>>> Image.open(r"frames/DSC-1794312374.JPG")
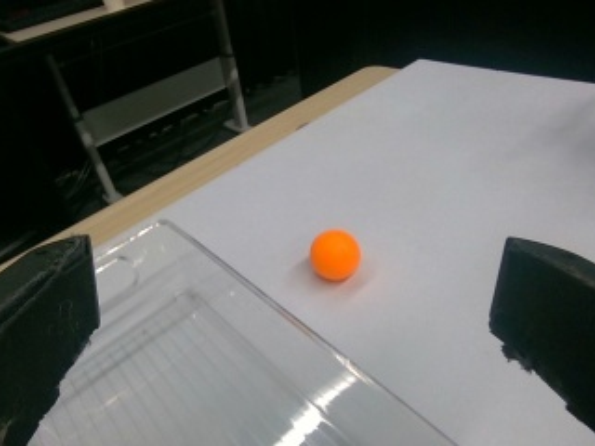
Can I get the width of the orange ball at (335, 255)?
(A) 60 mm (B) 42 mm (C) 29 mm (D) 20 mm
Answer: (B) 42 mm
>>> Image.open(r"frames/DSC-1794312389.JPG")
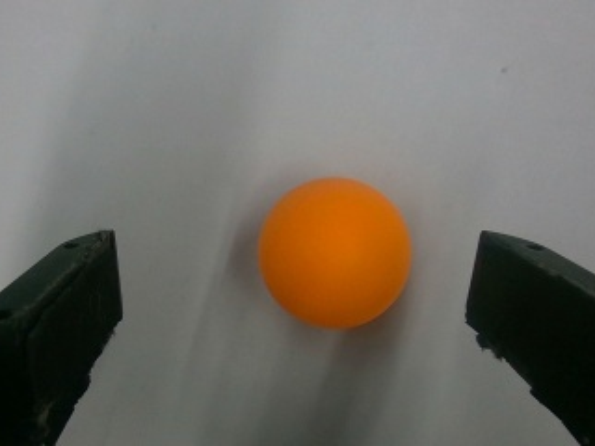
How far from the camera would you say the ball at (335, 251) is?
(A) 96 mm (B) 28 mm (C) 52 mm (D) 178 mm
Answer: (A) 96 mm
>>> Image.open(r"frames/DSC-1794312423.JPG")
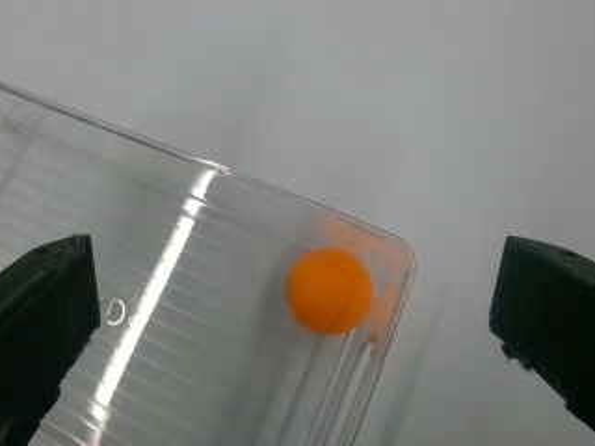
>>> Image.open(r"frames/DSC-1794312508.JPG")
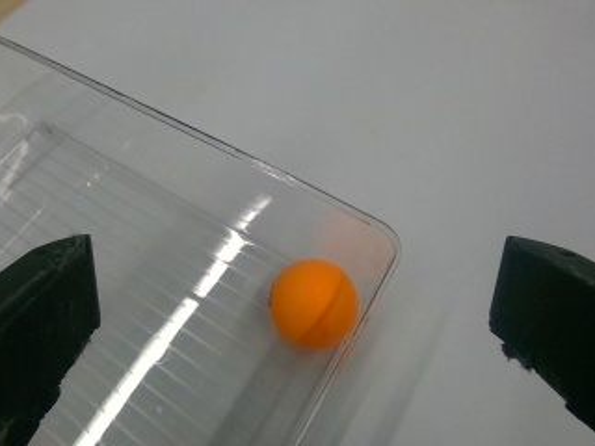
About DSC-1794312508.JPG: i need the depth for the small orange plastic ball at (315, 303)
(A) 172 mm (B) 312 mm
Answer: (A) 172 mm
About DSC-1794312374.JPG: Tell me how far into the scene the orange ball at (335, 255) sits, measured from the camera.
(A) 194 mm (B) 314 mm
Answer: (B) 314 mm
